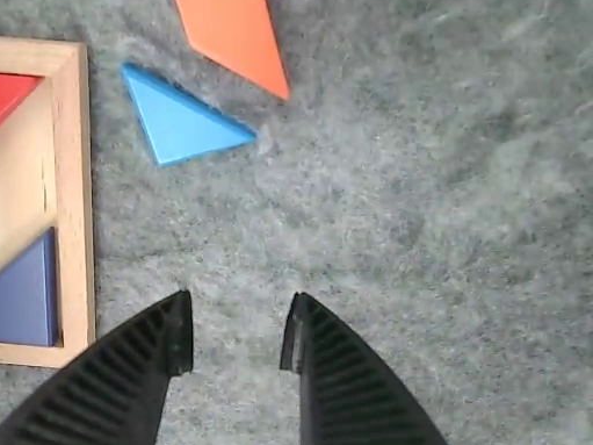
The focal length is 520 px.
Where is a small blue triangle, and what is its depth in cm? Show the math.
Location: (183, 128)
Edges: (156, 160), (192, 96)
Size in pixels = sqrt((192 - 156)^2 + (160 - 96)^2) = 73 px
Physical size: about 2.4 cm
Distance from the camera = focal length * physical size / size in pixels = 520 * 2.4 / 73 = 17.1 cm
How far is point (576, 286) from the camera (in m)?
0.191
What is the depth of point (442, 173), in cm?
17.9
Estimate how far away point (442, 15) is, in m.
0.161
